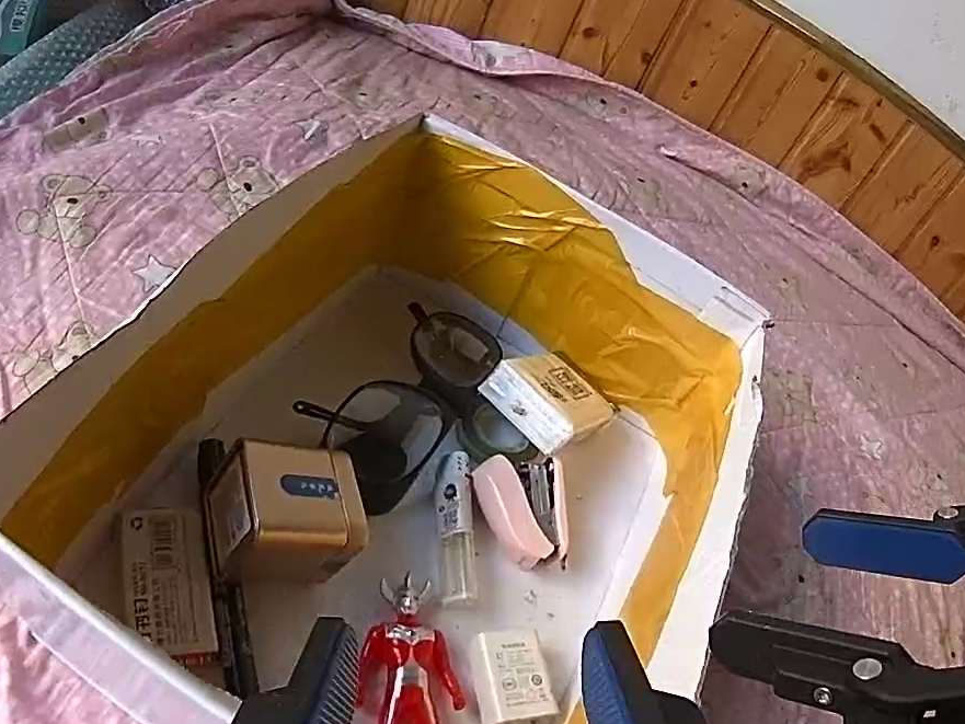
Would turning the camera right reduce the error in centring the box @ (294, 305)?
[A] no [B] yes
A
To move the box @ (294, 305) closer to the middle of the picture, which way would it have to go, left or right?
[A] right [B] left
A
